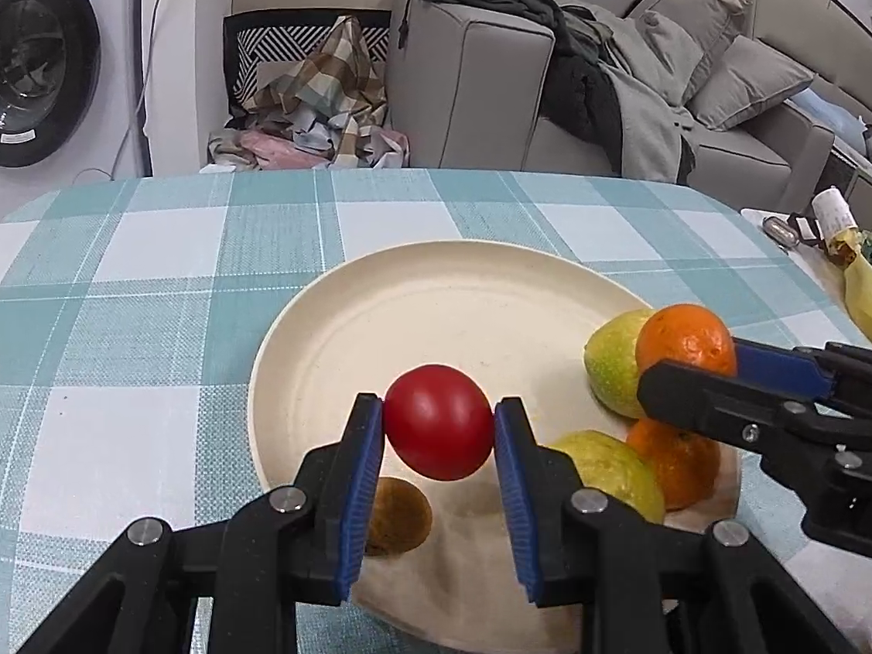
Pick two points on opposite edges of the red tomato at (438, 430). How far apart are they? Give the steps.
Actual span ≈ 3.0 cm
Edges: (438, 364), (438, 479)
Span in the image = 479 - 364 = 115 px
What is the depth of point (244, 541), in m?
0.07
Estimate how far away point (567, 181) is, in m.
0.40
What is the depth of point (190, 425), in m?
0.17
